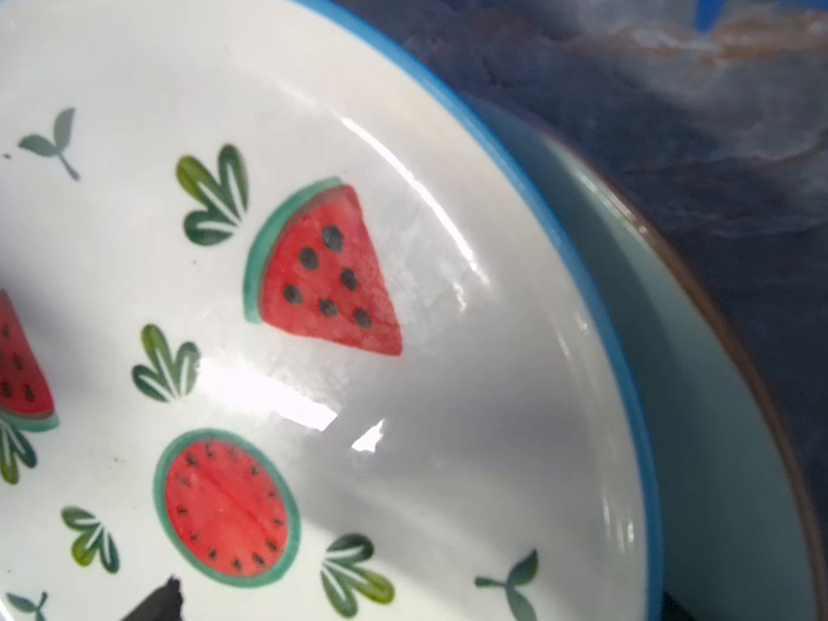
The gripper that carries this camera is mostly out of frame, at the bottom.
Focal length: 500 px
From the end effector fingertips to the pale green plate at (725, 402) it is 6.6 centimetres.
